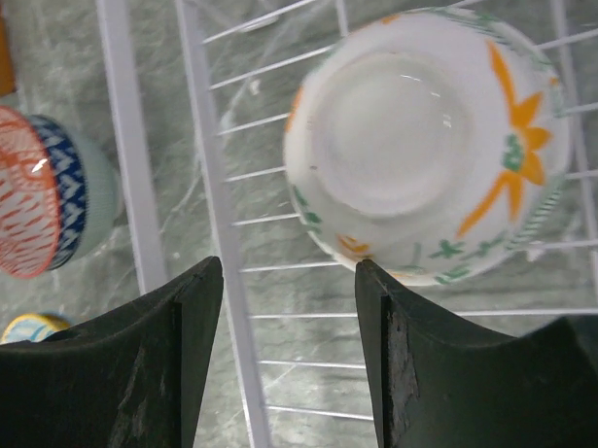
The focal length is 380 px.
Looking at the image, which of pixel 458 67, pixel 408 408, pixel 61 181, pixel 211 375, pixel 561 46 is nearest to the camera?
pixel 408 408

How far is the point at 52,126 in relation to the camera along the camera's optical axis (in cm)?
25.0

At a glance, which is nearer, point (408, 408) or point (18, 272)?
point (408, 408)

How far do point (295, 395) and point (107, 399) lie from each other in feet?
0.720

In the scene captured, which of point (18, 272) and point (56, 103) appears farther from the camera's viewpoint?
point (56, 103)

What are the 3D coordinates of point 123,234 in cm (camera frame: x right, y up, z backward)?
(-14.9, -0.9, -32.5)

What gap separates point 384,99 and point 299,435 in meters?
0.232

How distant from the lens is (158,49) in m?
0.292

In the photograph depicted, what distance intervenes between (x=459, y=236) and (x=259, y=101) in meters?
0.174

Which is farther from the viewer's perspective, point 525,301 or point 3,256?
point 3,256

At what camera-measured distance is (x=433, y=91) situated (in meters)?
0.130

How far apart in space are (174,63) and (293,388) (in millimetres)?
252

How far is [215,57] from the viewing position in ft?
0.882

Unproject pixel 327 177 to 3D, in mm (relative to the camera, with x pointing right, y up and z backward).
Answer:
(11, 18, -150)

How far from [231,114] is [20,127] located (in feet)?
0.501

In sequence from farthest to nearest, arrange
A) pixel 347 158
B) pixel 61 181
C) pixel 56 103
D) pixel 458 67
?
1. pixel 56 103
2. pixel 61 181
3. pixel 347 158
4. pixel 458 67

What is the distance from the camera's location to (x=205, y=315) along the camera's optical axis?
0.413ft

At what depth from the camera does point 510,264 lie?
0.198 m

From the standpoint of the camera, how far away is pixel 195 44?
0.697 ft

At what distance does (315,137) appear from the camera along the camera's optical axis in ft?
0.498

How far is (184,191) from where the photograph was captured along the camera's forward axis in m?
0.292

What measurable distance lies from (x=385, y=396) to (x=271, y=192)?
179mm

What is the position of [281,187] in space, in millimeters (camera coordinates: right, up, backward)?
(-12, 25, -254)
